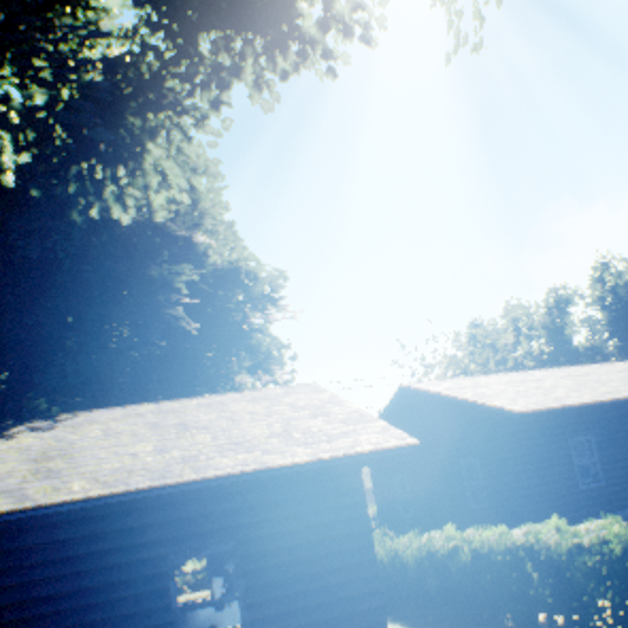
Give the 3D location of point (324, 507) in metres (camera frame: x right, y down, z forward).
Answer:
(0.22, 3.11, 10.88)

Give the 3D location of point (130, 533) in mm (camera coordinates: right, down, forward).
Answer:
(-2603, 3224, 10290)

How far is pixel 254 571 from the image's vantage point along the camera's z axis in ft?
34.2

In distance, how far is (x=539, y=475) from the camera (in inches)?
780

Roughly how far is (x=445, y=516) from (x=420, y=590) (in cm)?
713

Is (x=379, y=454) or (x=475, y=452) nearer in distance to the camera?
(x=379, y=454)

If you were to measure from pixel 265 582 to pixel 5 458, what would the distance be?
479 centimetres

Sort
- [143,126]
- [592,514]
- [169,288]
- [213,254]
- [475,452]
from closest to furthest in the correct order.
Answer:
[143,126]
[592,514]
[475,452]
[169,288]
[213,254]

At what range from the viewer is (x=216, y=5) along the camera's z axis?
9.81 m

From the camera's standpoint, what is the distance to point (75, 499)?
9075 millimetres

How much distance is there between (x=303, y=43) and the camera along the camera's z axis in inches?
405

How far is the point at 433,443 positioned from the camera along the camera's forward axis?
24161 mm

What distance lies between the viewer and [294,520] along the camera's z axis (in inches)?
423

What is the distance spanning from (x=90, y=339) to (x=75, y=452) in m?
18.0

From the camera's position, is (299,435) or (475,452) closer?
(299,435)

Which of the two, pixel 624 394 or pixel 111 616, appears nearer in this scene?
pixel 111 616

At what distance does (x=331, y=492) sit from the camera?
36.0 feet

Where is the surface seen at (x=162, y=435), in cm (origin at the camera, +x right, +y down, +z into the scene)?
(-258, 217, 1239)

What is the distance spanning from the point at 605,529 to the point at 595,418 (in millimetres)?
11887

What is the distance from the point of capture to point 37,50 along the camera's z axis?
6310 mm

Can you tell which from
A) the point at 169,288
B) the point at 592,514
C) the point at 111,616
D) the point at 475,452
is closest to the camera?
the point at 111,616

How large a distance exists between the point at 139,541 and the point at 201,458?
4.76ft

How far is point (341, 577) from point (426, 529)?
49.8 feet
